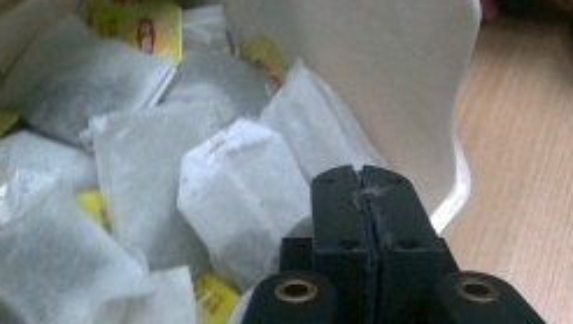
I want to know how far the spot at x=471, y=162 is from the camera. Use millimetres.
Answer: 226 millimetres
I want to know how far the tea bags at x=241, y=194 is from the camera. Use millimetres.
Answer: 159 millimetres
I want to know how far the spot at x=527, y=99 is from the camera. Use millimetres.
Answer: 246 millimetres
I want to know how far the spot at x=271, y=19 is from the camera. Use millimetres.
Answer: 187 millimetres
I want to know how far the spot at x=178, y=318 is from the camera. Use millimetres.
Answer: 143 millimetres
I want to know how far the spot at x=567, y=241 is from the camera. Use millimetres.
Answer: 201 millimetres
